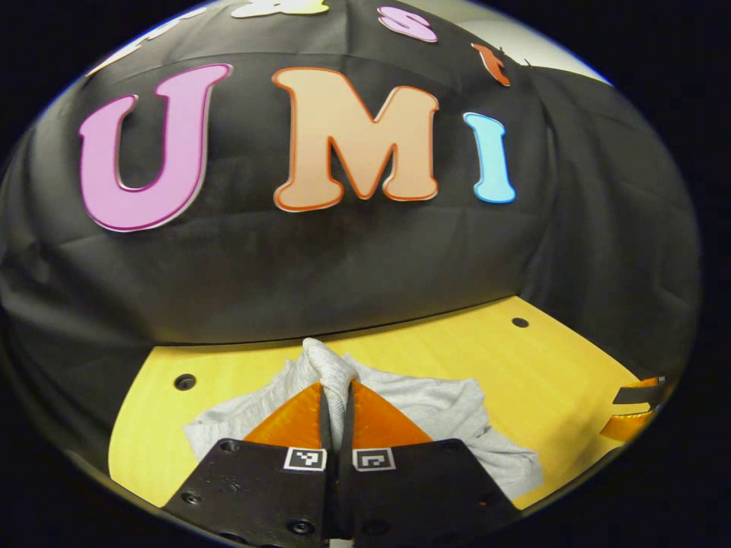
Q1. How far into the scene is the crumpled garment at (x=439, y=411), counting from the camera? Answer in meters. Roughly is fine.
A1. approx. 0.30 m

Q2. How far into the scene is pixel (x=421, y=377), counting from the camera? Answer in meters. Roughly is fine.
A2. approx. 0.38 m

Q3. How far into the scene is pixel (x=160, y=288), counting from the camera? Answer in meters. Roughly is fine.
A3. approx. 0.33 m

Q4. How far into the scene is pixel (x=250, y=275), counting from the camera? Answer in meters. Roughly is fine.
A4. approx. 0.40 m

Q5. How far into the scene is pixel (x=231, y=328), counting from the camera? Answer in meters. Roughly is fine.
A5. approx. 0.42 m

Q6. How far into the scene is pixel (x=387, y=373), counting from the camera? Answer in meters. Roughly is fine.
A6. approx. 0.40 m

